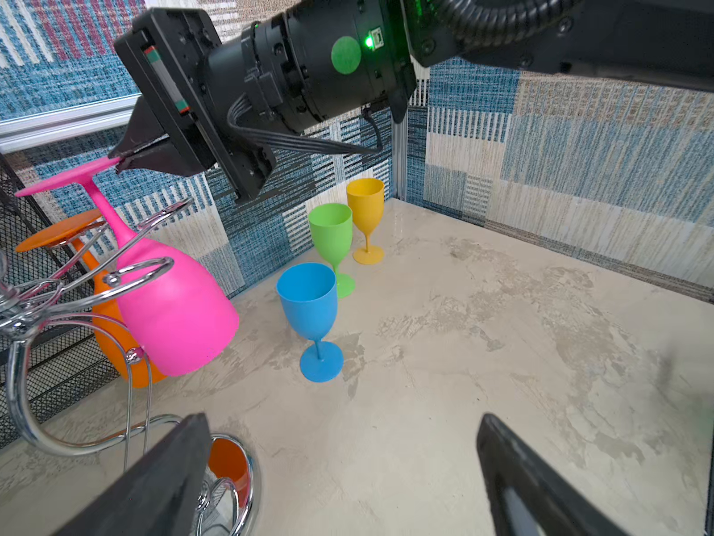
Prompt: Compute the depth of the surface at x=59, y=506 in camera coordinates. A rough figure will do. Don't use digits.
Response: Thirty-seven centimetres

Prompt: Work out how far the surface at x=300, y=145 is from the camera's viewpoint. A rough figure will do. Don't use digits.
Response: Sixteen centimetres

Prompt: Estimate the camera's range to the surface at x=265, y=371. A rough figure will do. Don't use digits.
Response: Fifty-one centimetres

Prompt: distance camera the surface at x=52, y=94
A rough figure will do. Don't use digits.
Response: Thirty-seven centimetres

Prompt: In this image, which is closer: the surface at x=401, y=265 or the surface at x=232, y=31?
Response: The surface at x=232, y=31

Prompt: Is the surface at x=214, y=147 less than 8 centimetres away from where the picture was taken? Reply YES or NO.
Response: NO

